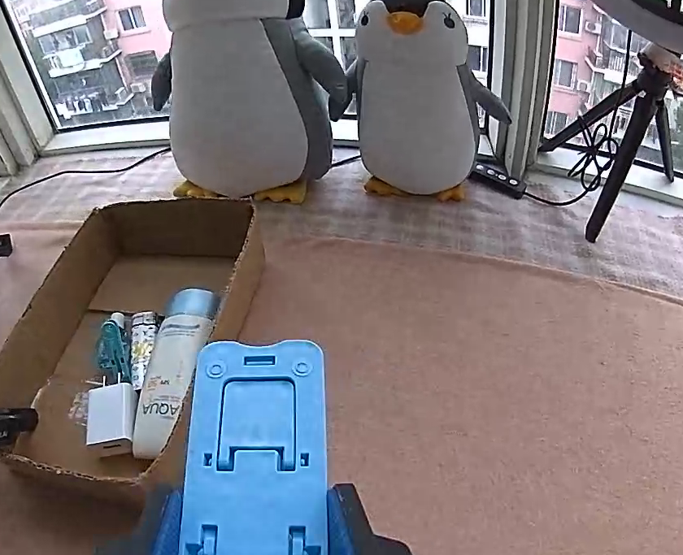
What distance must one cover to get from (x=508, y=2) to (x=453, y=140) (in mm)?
169

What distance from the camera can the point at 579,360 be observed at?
378 mm

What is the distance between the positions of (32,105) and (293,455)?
0.770 meters

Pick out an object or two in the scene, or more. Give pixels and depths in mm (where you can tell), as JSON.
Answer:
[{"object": "blue plastic phone stand", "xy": [253, 471], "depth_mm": 112}, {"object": "tripod", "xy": [643, 114], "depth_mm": 429}, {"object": "cardboard box", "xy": [249, 286]}]

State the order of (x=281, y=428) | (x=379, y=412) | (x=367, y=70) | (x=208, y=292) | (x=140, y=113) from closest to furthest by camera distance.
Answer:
1. (x=281, y=428)
2. (x=379, y=412)
3. (x=208, y=292)
4. (x=367, y=70)
5. (x=140, y=113)

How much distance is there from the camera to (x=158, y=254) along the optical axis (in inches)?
18.79

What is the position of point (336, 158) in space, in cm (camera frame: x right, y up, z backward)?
(-0.3, 14.4, -60.1)

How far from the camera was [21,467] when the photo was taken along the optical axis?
27.3 cm

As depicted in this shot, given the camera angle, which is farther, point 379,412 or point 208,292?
point 208,292

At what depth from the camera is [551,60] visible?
473 millimetres

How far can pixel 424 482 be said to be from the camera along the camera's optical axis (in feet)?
1.020

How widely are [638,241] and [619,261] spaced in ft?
0.180

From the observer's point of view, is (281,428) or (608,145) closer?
(281,428)

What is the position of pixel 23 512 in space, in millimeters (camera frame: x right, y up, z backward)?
(-234, -170, -289)

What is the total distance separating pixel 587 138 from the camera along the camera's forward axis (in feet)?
1.633

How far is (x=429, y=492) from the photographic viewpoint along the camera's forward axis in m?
0.306

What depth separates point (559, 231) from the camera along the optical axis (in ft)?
1.632

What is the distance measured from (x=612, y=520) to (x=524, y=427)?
9.6 centimetres
